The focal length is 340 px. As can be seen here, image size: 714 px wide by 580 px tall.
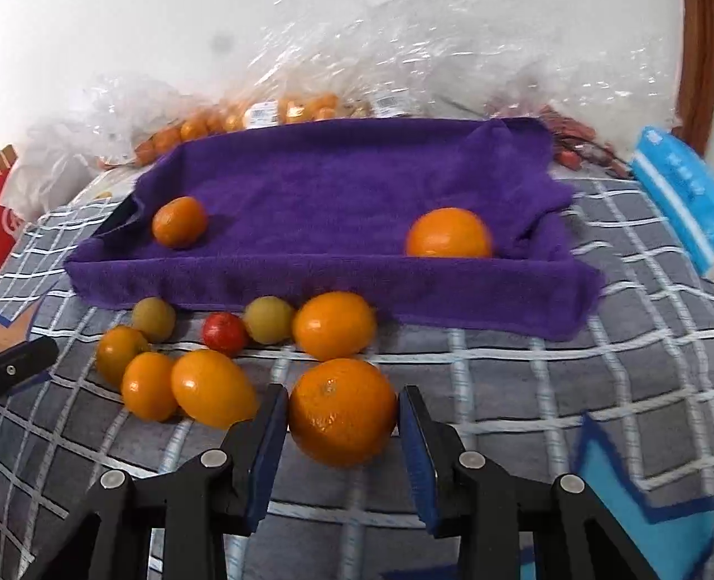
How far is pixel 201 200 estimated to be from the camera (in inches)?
11.24

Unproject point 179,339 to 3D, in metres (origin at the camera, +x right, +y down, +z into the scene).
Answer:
(-0.102, 0.028, 0.178)

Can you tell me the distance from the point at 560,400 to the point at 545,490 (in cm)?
8.3

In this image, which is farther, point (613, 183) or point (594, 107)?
point (594, 107)

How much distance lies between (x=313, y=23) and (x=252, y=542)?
1.588ft

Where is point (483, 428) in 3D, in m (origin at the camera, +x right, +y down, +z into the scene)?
(0.054, 0.058, 0.130)

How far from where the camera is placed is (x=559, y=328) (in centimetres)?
15.5

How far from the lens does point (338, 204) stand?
9.94 inches

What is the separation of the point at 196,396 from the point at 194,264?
0.243 ft

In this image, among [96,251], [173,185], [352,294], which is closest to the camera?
[352,294]

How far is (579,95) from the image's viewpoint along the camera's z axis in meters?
0.31

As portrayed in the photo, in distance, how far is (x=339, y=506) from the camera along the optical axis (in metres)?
0.11

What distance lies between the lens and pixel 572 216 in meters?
0.22

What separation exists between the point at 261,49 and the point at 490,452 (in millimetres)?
476

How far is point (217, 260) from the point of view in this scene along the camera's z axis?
168 millimetres

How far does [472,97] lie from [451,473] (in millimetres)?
360

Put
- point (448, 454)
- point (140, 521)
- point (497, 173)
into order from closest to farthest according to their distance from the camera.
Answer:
point (140, 521) → point (448, 454) → point (497, 173)

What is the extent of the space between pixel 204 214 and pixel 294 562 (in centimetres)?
22.8

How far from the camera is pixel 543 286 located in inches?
5.83

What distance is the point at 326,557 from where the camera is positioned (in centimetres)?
9.5

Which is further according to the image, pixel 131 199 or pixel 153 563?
pixel 131 199

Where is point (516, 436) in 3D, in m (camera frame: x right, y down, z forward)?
(0.069, 0.061, 0.125)

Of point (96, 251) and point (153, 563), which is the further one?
point (96, 251)
